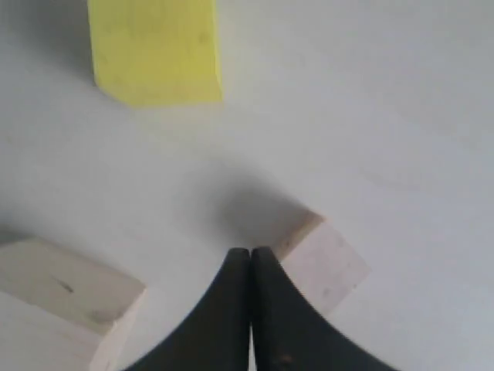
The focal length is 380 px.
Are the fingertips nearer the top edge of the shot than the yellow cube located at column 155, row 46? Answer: No.
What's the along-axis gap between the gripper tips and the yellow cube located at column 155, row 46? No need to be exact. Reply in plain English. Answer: It's 9 cm.
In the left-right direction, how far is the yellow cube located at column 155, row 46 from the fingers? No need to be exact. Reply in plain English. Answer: 4 cm to the left to line up with the yellow cube located at column 155, row 46.
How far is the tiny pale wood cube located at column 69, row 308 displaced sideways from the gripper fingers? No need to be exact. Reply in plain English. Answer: Best guess: 9 cm to the left.
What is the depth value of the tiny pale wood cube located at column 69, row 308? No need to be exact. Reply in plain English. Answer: The tiny pale wood cube located at column 69, row 308 sits about 19 cm away.
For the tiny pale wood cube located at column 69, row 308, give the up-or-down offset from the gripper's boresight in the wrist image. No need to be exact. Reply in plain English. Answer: A correction of 5 cm down.
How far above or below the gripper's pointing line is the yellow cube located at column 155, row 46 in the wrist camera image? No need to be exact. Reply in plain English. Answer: About 7 cm up.
